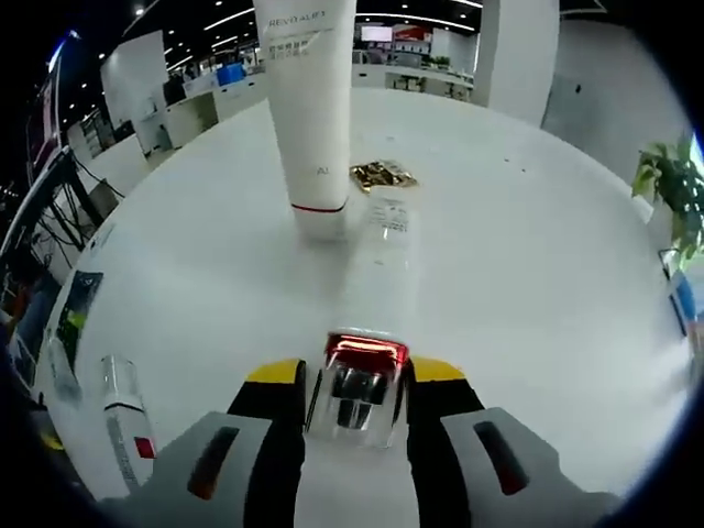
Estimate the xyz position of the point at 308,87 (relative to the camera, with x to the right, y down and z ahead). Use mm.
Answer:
(-23, -88, 93)

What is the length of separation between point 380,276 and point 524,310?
120 mm

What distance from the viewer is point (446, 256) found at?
0.170 meters

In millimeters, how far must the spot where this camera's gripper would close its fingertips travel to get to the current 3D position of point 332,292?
49

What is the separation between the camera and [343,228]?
0.578ft

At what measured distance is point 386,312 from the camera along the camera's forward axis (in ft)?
0.329

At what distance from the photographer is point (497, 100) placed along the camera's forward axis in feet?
5.178

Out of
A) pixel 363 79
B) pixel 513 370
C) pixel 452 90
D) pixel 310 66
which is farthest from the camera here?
pixel 452 90

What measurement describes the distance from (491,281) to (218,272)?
21.2 centimetres

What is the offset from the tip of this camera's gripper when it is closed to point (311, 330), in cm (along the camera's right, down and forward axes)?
(-3.7, -1.3, 0.7)

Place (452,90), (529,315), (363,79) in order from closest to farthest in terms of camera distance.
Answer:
(529,315) < (363,79) < (452,90)

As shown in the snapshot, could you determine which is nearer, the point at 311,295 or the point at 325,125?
the point at 325,125

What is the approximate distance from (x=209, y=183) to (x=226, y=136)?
211mm

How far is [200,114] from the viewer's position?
2375mm

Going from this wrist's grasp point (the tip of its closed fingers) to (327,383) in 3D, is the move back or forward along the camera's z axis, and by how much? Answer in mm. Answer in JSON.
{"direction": "back", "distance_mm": 40}

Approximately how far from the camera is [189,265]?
167 mm

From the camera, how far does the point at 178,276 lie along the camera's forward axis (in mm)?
159

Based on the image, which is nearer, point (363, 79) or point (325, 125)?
point (325, 125)

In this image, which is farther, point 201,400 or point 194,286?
point 194,286

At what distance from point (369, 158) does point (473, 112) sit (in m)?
0.520

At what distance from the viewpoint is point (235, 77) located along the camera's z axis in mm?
1833

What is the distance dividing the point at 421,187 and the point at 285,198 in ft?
0.462

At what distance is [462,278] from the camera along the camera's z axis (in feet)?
0.515

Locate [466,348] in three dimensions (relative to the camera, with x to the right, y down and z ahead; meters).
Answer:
(0.069, 0.054, 0.124)

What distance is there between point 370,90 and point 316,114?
0.724 meters

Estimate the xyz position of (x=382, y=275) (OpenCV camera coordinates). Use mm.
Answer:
(14, 8, 116)

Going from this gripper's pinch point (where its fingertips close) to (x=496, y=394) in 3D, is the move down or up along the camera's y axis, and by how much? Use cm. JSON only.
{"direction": "down", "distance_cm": 2.5}
